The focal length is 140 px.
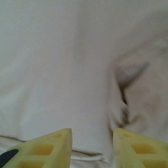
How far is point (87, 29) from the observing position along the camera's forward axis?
123 mm

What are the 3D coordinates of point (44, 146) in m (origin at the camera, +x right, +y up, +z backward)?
(-0.021, -0.033, -0.072)

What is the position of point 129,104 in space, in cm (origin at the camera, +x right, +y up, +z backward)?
(4.6, -2.1, -13.6)

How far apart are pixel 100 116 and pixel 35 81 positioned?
87 mm

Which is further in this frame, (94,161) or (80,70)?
(94,161)

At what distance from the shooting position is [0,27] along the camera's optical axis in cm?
15.4

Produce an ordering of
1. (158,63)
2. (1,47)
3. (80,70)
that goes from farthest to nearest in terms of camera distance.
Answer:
1. (1,47)
2. (80,70)
3. (158,63)

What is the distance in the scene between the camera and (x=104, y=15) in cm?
11.5

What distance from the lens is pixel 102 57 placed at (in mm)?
128

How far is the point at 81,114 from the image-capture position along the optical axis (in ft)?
0.53

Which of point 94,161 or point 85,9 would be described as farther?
point 94,161

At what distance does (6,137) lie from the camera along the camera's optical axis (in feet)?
0.75

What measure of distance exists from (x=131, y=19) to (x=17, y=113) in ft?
0.61

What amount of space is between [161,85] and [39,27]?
13.0 cm

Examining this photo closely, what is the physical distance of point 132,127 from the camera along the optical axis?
0.474 ft

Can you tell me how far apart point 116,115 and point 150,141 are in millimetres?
77

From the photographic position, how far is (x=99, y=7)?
0.372 ft
